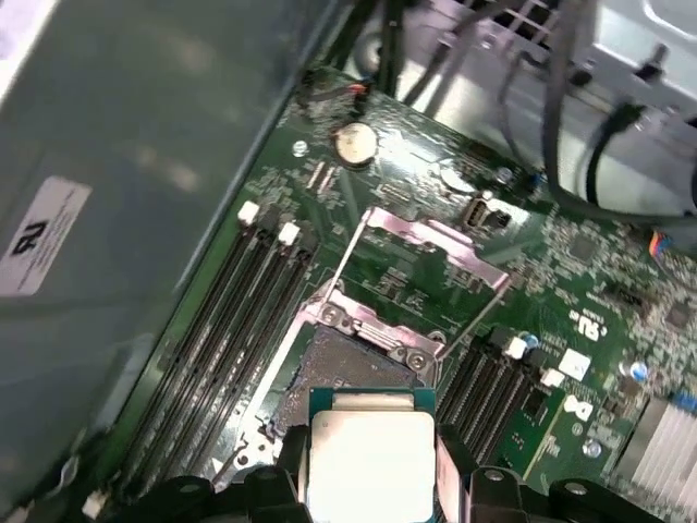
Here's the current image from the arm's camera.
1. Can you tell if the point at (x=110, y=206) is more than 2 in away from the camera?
Yep.
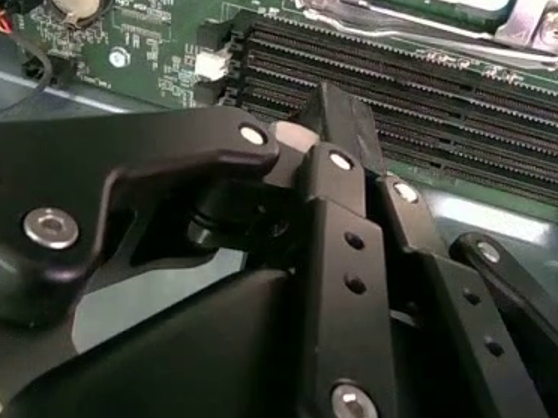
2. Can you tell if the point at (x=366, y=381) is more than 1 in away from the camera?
Yep.
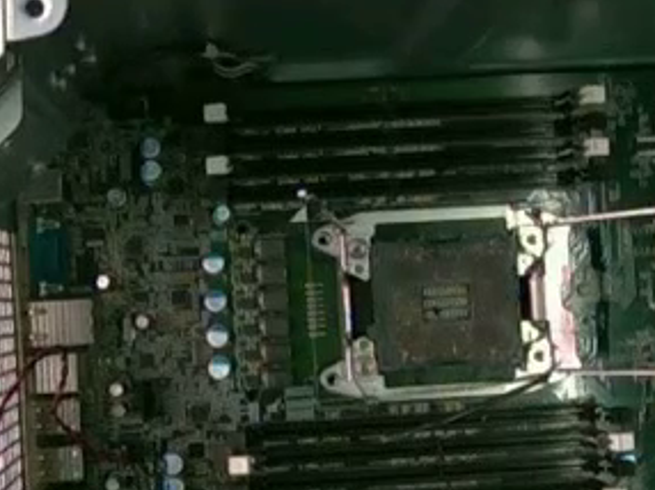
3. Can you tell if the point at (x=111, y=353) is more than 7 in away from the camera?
Yep.
